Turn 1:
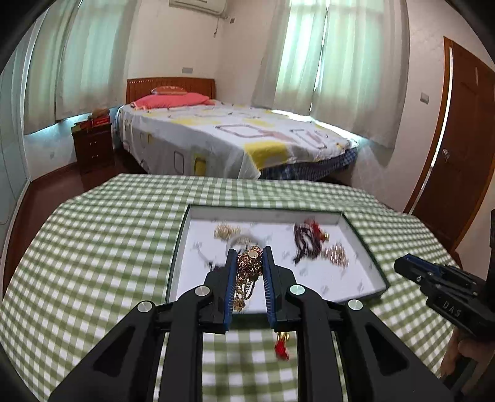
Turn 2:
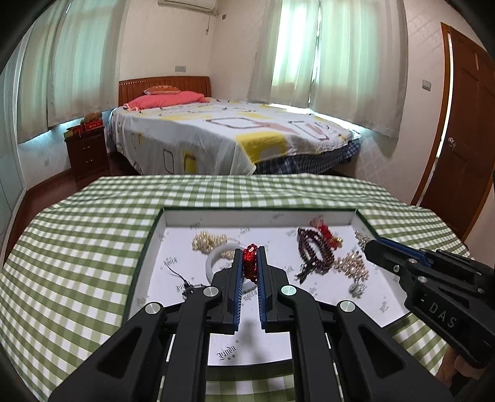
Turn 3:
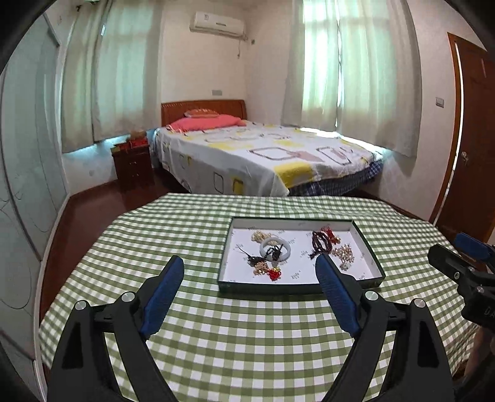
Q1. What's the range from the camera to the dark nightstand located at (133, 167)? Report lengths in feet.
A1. 6.0

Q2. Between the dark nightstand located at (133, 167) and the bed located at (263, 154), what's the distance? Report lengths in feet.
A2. 5.5

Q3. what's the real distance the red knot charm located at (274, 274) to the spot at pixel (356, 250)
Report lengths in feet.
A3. 0.7

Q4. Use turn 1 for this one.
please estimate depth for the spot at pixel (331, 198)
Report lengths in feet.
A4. 1.8

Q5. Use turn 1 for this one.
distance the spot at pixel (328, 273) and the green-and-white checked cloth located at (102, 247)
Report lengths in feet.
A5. 1.3

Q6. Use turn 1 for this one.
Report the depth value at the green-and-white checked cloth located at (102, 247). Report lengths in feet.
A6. 0.8

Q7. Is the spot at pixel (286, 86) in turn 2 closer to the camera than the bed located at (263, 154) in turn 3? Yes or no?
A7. no

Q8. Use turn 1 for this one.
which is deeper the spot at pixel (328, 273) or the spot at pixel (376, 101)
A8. spot at pixel (376, 101)

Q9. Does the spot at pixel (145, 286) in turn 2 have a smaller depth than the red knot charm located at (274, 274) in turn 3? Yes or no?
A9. yes

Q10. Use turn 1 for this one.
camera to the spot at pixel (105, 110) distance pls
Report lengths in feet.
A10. 4.5

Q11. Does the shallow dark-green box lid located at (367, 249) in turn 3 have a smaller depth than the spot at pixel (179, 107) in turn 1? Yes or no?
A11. yes

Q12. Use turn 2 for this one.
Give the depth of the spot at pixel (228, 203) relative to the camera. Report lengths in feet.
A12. 1.1

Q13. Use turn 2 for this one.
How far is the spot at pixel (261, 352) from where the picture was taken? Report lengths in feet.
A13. 0.5

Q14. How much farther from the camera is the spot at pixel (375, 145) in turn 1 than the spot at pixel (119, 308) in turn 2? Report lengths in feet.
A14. 4.1

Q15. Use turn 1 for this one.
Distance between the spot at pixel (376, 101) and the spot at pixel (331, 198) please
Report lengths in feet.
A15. 4.6

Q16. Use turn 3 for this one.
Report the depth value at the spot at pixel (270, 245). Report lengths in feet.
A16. 1.4

